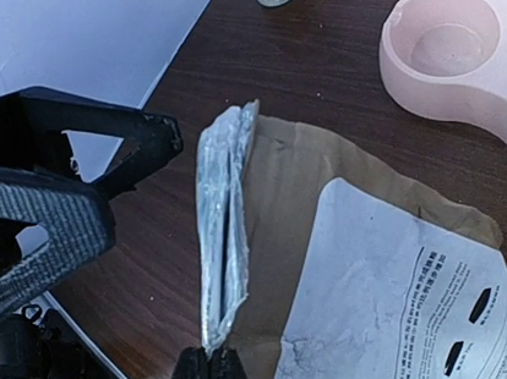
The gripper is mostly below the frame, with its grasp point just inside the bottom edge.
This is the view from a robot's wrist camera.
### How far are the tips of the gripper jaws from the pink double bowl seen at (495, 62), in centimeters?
38.2

